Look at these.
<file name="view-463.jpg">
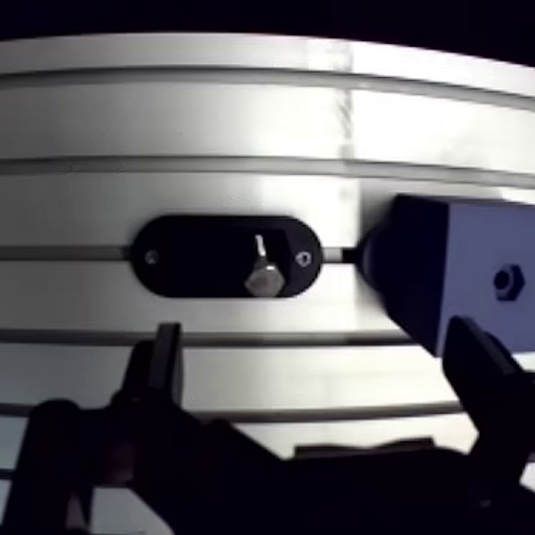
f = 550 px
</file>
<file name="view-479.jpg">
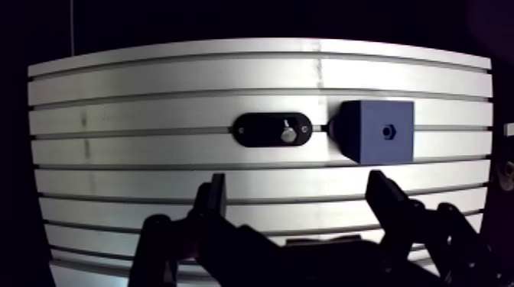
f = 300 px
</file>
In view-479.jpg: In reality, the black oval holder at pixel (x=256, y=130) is 4 cm wide.
